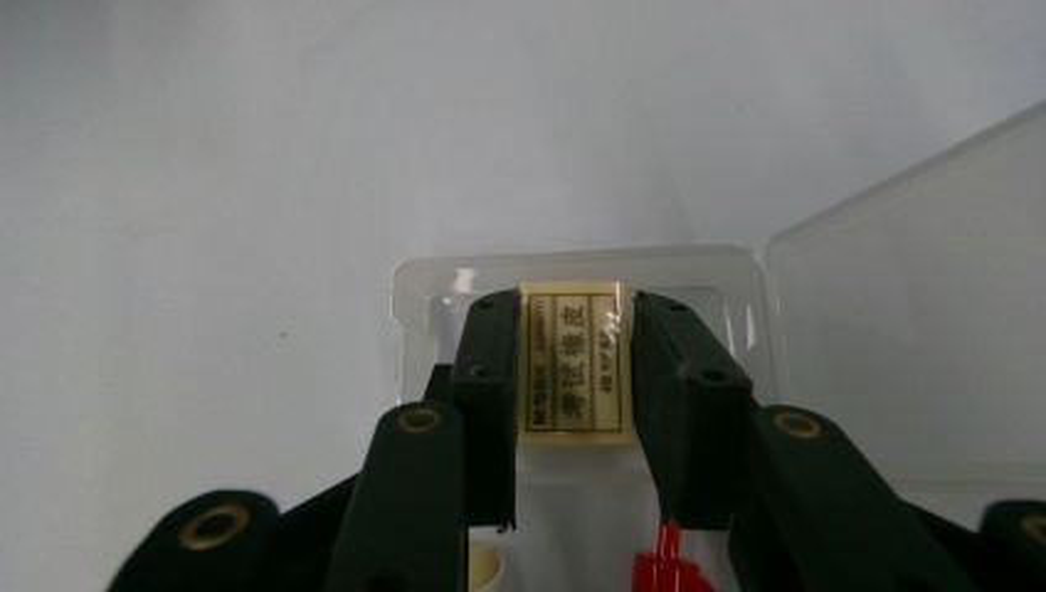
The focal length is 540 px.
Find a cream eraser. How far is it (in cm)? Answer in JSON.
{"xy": [576, 314], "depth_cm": 9.1}
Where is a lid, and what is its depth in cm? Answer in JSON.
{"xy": [906, 277], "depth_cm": 11.9}
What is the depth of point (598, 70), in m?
0.144
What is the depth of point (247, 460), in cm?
12.2
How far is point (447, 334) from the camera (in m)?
0.126
